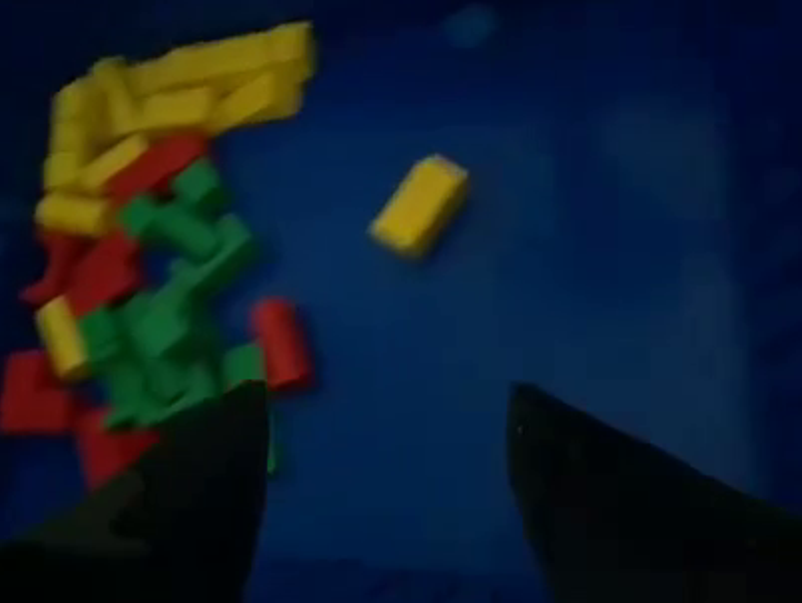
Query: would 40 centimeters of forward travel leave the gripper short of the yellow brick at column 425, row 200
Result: no
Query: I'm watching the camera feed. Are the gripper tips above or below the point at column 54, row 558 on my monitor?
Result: above
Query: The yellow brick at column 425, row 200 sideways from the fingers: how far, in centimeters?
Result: 4.8 centimeters to the right
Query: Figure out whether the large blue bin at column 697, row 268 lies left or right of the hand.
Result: right
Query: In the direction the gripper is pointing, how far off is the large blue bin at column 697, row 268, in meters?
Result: ~0.273 meters
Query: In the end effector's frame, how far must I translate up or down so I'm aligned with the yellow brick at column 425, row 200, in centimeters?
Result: 3.1 centimeters down
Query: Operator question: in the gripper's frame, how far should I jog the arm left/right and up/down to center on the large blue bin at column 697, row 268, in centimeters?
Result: 20.6 centimeters to the right, 6.0 centimeters down
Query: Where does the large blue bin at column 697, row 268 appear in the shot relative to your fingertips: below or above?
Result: above
